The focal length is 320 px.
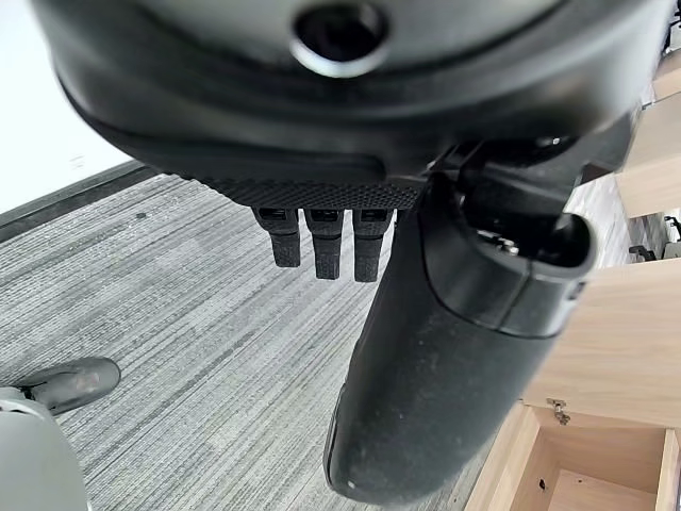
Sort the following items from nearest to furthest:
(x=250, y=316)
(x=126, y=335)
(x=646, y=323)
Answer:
1. (x=126, y=335)
2. (x=250, y=316)
3. (x=646, y=323)

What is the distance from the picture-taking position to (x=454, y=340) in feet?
0.198

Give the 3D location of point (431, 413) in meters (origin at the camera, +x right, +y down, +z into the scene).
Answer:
(0.016, 0.030, 0.068)

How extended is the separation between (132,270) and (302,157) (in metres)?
0.599

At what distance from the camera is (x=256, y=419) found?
0.645 m

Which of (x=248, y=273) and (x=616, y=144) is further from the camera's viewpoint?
(x=248, y=273)

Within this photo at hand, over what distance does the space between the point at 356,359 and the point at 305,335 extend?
26.48 inches

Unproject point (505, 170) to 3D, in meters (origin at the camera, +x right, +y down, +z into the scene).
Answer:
(0.026, -0.017, 0.056)

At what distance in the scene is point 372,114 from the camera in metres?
0.051

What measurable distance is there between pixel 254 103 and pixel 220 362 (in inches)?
25.40

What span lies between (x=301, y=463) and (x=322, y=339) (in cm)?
26.1

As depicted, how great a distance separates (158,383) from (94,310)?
0.154 m

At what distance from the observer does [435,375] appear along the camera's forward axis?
64mm

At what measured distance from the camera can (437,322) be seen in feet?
0.198

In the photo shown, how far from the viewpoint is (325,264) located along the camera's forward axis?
0.180 m

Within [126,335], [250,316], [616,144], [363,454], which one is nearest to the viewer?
[616,144]

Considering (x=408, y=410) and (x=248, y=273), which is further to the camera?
(x=248, y=273)

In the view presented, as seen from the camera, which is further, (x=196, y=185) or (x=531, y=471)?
(x=531, y=471)

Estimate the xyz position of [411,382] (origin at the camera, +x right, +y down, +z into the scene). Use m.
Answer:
(0.012, 0.024, 0.068)

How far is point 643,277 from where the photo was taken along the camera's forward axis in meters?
0.844

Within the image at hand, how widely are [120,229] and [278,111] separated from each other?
24.15 inches

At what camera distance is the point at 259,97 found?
0.169 ft

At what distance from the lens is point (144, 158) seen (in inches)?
2.49
